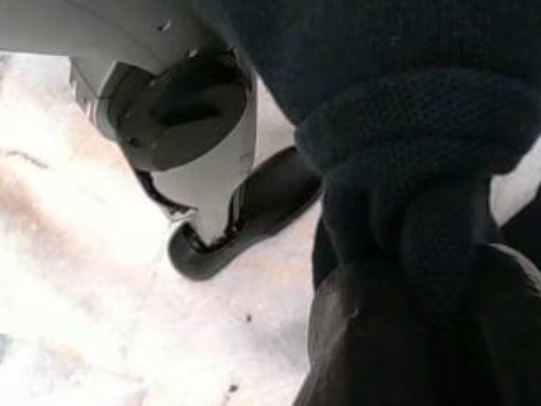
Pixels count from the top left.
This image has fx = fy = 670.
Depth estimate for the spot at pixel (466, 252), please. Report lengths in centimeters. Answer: Around 7 centimeters.
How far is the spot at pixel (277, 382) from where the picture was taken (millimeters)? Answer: Around 640 millimeters.
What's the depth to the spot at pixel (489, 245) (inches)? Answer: Around 3 inches.
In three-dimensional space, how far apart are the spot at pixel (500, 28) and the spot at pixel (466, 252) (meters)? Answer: Around 0.03 meters.
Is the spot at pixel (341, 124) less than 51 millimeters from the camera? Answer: Nope.
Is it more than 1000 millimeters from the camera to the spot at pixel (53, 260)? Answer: Nope.
